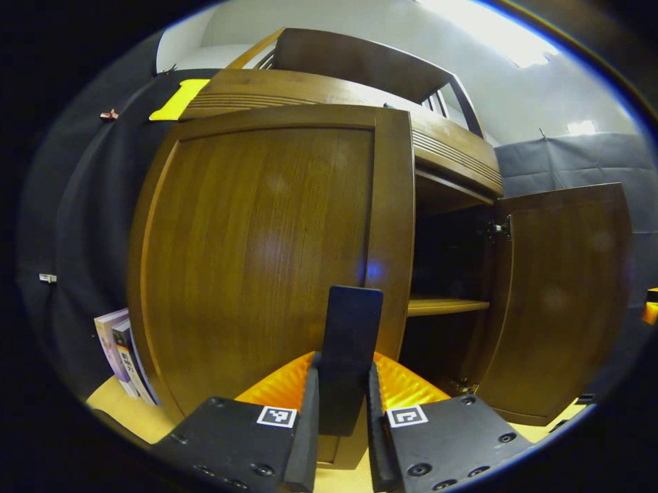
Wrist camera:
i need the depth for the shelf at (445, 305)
33 cm
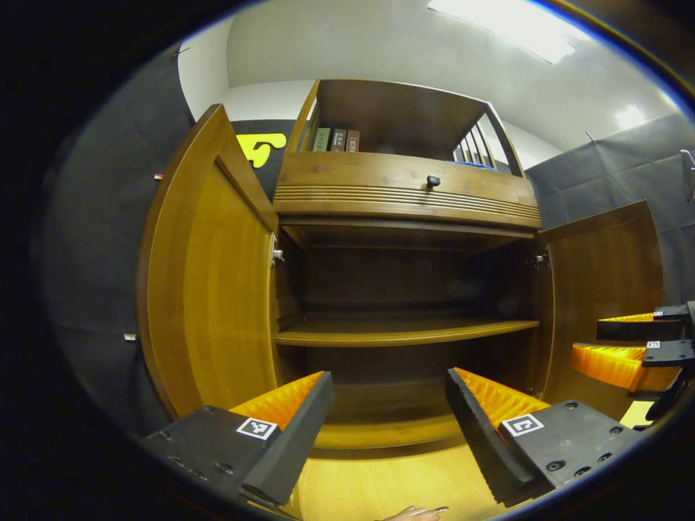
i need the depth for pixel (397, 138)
84 cm
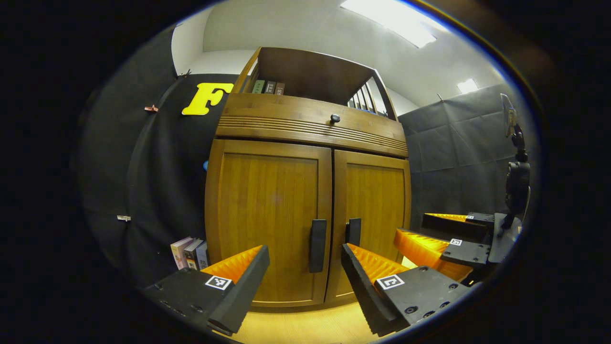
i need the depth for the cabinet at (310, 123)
36 cm
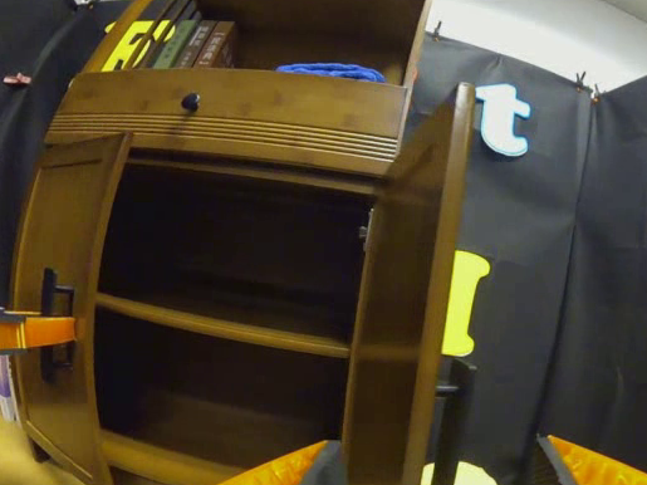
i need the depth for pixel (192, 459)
57 cm
